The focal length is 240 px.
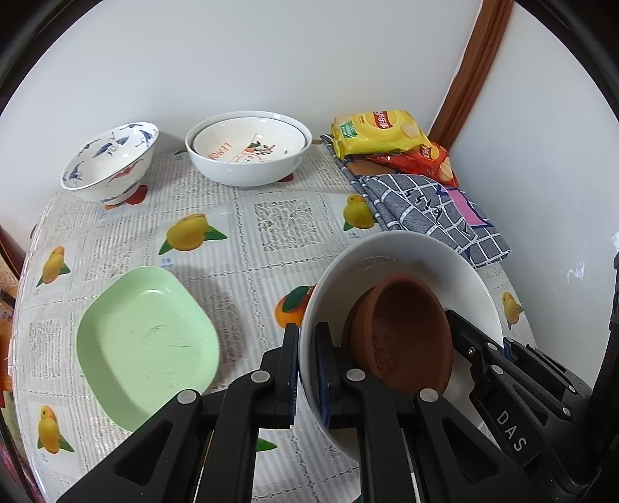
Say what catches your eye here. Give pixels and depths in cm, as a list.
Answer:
- fruit-print tablecloth (286, 224): 31.2 cm
- shallow terracotta-brown clay dish (406, 333): 12.9 cm
- pale green oval plate (143, 341): 18.8 cm
- wide white ceramic bowl (406, 252): 12.6 cm

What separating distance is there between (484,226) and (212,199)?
0.48 m

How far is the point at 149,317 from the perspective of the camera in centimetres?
19.9

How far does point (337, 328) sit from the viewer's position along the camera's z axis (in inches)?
4.72

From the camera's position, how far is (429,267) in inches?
5.19

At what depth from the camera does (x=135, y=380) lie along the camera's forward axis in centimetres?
16.7

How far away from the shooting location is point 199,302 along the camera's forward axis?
234 mm

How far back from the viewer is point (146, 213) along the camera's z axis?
0.921 ft

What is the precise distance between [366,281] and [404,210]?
0.22 meters

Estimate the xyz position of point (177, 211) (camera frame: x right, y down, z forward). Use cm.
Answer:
(-17.9, -8.1, 29.3)

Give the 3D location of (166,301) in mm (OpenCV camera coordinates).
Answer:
(-139, 33, 209)

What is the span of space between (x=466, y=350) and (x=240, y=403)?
12.3 centimetres

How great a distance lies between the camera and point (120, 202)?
0.28 metres

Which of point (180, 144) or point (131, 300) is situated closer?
point (131, 300)

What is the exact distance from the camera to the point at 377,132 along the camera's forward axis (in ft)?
1.21

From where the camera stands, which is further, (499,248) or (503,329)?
(499,248)

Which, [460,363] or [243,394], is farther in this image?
[460,363]

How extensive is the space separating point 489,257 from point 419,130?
26.5 cm
